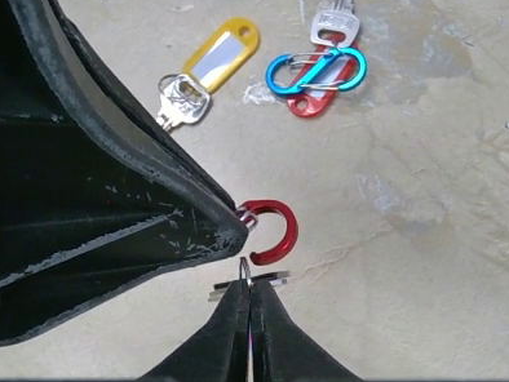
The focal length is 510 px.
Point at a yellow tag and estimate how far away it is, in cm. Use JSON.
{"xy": [235, 40], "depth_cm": 27.0}
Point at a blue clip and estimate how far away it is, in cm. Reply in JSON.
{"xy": [327, 57], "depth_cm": 25.9}
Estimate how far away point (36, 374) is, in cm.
26.7
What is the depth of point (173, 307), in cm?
26.1
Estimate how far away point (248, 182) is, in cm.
26.3
